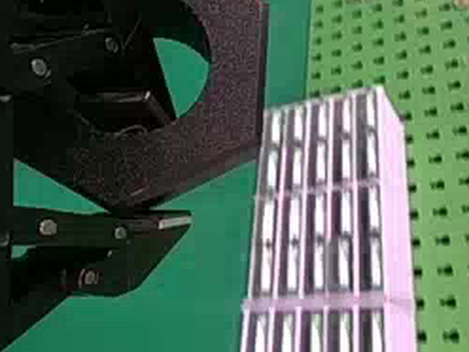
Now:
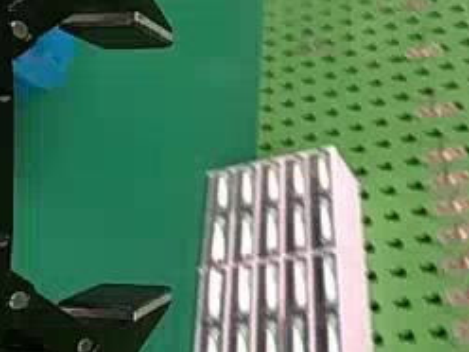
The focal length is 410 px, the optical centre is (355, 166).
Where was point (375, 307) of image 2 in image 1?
[416, 242]
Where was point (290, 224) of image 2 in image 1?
[338, 158]
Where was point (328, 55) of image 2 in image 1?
[377, 4]
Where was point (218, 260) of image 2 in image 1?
[271, 189]
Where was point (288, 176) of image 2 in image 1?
[337, 115]
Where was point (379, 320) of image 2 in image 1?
[419, 254]
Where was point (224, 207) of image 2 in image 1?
[276, 142]
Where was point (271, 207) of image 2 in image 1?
[321, 142]
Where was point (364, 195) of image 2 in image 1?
[408, 139]
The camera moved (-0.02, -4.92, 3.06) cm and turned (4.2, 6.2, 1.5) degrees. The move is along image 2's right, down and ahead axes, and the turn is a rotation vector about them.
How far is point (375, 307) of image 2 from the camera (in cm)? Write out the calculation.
Same point in image 1: (416, 242)
Lens distortion: small
With the camera's turn undone = (416, 242) rotated by (-4.2, -6.2, -1.5) degrees = (374, 272)
Disparity in y = 272 − 307 = -35 px
Pixels from centre = 272 − 166 = 106 px
Depth = (focal length × move down − pixels from centre × move ahead) / disparity = (410 × (-4.92) − 106 × 3.06) / (-35) = (-2017.2 − 324.36) / (-35) = -2341.56 / (-35) = 66.9 cm
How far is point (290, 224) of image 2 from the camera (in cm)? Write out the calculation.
Same point in image 1: (338, 158)
Lens distortion: small
With the camera's turn undone = (338, 158) rotated by (-4.2, -6.2, -1.5) degrees = (293, 189)
Disparity in y = 189 − 224 = -35 px
Pixels from centre = 189 − 166 = 23 px
Depth = (focal length × move down − pixels from centre × move ahead) / disparity = (410 × (-4.92) − 23 × 3.06) / (-35) = (-2017.2 − 70.38) / (-35) = -2087.58 / (-35) = 59.6 cm
